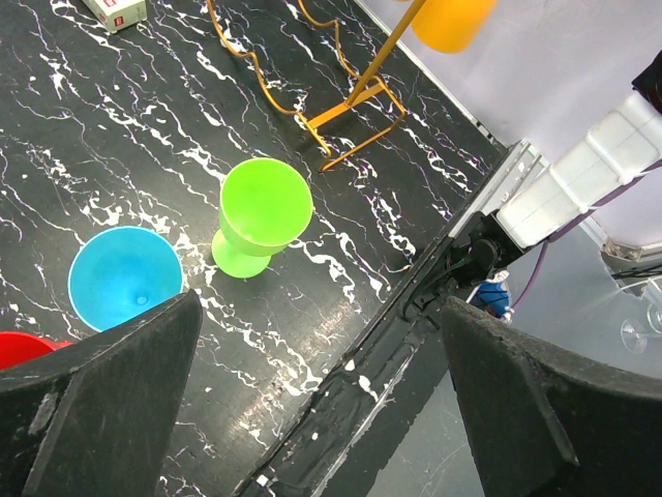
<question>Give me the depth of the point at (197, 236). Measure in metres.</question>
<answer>Roughly 0.494 meters</answer>
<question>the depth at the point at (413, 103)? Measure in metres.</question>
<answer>Roughly 0.661 meters</answer>
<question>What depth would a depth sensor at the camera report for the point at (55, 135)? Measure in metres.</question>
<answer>Roughly 0.469 meters</answer>
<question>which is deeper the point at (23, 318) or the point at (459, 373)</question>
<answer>The point at (23, 318)</answer>
